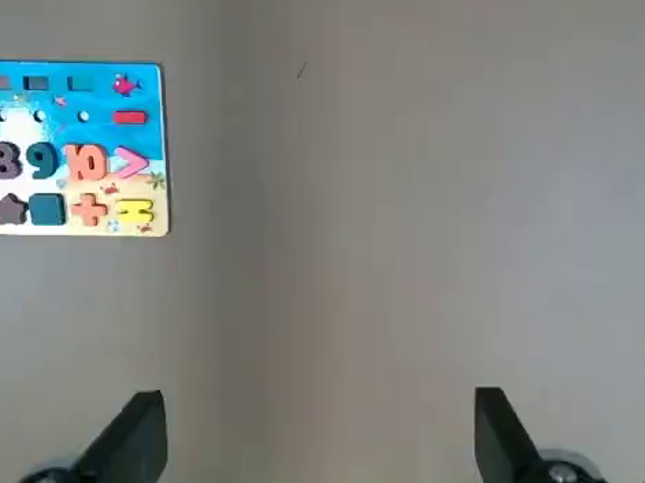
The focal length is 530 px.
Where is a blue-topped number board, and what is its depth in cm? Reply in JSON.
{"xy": [30, 148], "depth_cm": 54.0}
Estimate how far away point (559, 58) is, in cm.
52.4
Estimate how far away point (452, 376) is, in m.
0.59
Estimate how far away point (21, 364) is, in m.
0.59
